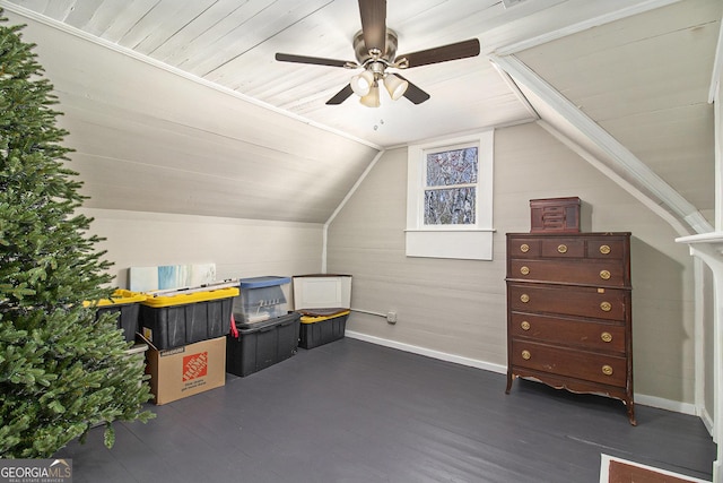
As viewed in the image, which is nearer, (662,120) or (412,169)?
(662,120)

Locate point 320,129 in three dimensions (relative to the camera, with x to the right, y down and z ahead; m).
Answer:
(-0.41, -1.12, 3.55)

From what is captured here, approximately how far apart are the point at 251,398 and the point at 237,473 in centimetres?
95

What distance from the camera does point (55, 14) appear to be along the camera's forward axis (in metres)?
1.81

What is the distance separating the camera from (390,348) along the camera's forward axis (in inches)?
166

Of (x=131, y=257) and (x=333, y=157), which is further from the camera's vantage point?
(x=333, y=157)

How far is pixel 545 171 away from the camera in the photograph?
3.29 m

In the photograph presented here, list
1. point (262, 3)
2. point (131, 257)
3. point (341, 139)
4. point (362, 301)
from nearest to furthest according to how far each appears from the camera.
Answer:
point (262, 3) → point (131, 257) → point (341, 139) → point (362, 301)

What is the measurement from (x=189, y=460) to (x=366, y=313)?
274 cm

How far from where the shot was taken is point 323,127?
3.52 m

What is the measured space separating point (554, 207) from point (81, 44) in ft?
11.1

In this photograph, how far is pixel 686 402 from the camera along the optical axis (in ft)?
8.79

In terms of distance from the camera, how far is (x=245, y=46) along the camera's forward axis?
2.15 m

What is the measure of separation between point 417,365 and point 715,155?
2.81 meters

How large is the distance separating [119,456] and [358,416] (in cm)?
147

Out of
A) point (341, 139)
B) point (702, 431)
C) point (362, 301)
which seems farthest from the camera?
point (362, 301)

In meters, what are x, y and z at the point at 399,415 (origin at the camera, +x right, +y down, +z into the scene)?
(0.28, 1.28, 2.60)

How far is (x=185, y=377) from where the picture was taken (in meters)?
2.86

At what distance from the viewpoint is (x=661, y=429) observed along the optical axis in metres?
2.44

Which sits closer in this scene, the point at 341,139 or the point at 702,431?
the point at 702,431

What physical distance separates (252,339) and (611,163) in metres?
3.42

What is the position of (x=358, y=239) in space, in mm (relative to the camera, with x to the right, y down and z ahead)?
(-37, -30, 4652)

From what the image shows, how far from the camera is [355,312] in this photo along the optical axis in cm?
463
